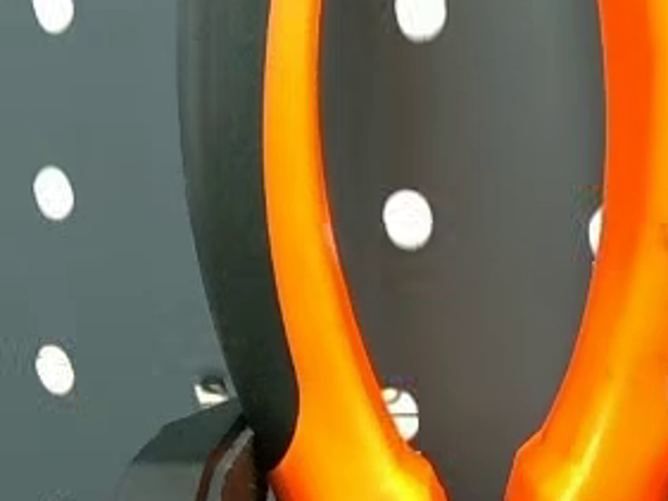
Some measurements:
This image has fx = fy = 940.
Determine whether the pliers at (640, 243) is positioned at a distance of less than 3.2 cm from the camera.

No.

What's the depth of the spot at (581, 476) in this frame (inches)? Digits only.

3.2

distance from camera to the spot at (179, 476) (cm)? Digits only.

7.6

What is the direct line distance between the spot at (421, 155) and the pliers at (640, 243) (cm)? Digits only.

3.8

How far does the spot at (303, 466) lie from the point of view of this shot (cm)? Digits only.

8.3

